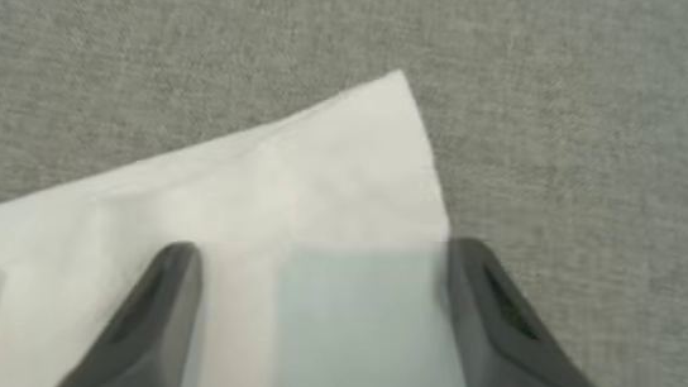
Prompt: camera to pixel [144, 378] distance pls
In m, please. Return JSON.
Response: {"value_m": 0.077}

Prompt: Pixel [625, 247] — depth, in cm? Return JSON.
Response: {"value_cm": 11.5}

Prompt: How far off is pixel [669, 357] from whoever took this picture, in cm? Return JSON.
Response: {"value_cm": 10.6}

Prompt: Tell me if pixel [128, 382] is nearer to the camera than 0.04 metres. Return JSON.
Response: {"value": false}

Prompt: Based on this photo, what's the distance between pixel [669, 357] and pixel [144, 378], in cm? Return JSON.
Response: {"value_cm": 8.5}

